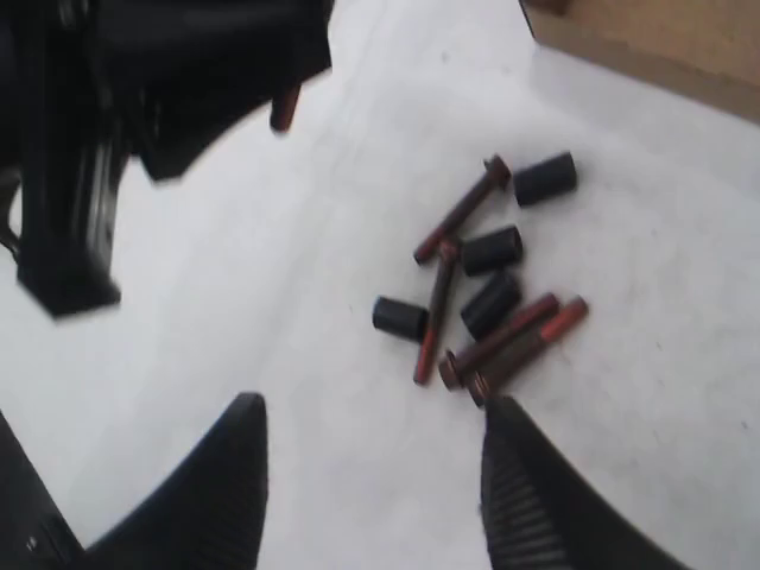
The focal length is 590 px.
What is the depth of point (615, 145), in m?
0.314
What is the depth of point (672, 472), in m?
0.260
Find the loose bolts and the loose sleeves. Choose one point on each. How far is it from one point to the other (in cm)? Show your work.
Loose bolts: at (457, 214), depth ≈ 34.2 cm
Loose sleeves: at (492, 251), depth ≈ 32.1 cm
Offset across the image ≈ 2.7 cm
Depth offset = 34.2 - 32.1 = 2.1 cm
Total distance = sqrt(offset across the image^2 + depth offset^2) = sqrt(2.7^2 + 2.1^2) = 3.4 cm
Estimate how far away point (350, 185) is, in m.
0.400
